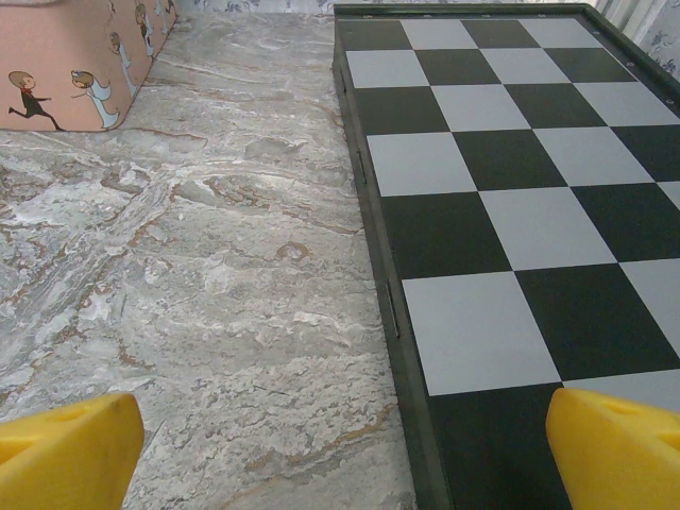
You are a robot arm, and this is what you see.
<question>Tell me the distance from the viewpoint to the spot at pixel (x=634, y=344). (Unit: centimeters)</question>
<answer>12.8 centimeters</answer>
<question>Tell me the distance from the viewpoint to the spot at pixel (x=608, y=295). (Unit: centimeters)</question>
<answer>13.9 centimeters</answer>
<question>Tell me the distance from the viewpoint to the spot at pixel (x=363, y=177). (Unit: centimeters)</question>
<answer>18.9 centimeters</answer>
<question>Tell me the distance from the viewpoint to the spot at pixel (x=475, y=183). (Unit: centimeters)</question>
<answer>17.1 centimeters</answer>
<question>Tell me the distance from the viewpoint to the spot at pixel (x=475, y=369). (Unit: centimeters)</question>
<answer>12.1 centimeters</answer>
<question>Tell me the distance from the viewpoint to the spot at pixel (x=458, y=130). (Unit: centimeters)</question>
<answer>19.3 centimeters</answer>
